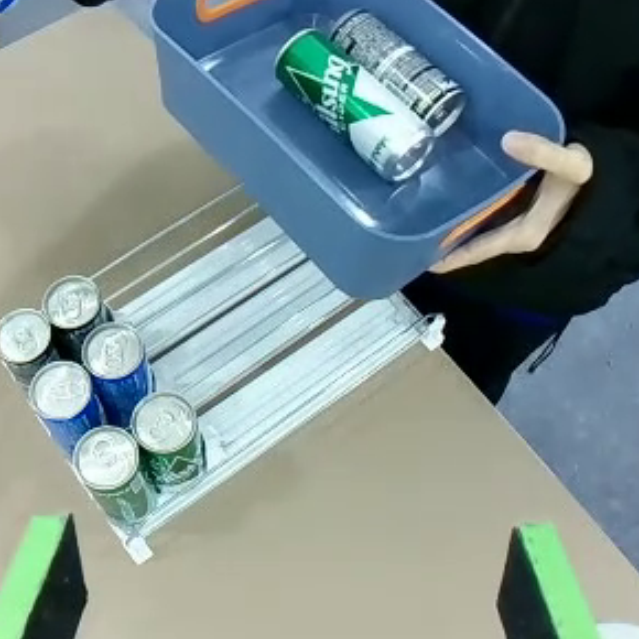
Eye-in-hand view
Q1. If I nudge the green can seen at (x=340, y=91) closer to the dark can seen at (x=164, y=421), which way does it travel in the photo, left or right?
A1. Left

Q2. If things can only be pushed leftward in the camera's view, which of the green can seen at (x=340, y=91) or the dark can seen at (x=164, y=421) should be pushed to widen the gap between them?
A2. The dark can

